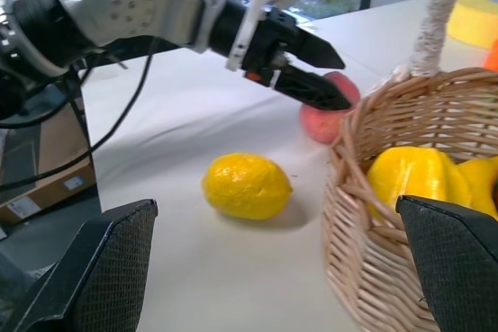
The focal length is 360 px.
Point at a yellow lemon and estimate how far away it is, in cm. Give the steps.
Pixel: (245, 185)
Edges: (207, 173), (287, 199)
Apparent span = √((287 − 207)² + (199 − 173)²) = 84 px
True span ≈ 6.7 cm
Depth = focal length × true span / apparent span = 360 × 6.7 / 84 = 28.7 cm
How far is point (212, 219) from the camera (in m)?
0.308
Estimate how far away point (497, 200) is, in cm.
24.5
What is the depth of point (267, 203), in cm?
27.3
